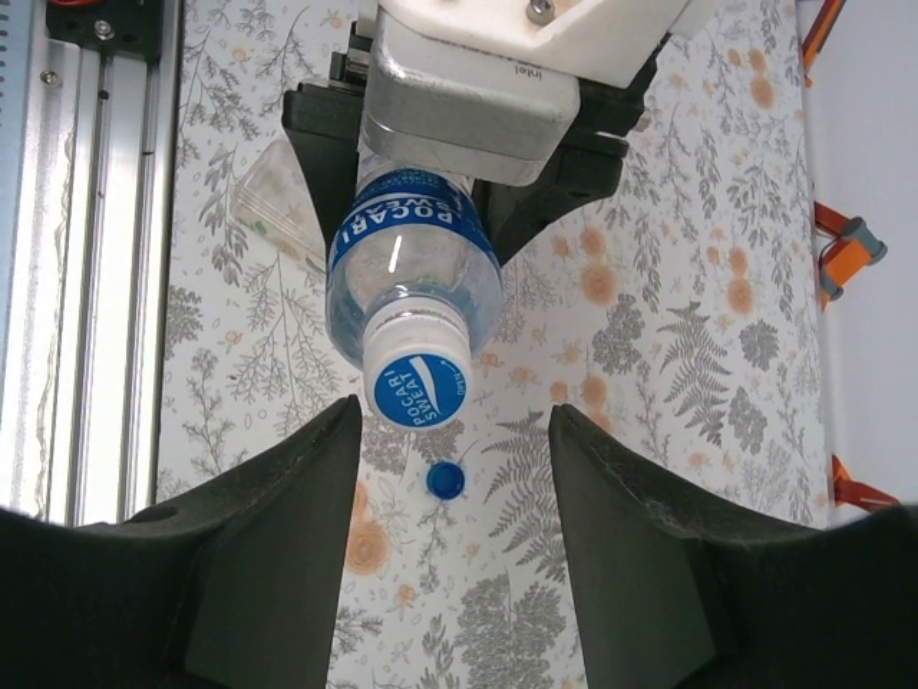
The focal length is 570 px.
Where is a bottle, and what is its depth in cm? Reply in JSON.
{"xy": [416, 293], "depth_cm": 16.4}
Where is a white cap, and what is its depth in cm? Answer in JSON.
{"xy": [416, 338], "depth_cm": 14.8}
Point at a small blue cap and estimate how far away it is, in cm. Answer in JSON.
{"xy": [445, 477], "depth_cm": 47.4}
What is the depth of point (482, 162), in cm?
12.1
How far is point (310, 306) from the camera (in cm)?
44.8
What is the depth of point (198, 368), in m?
0.41
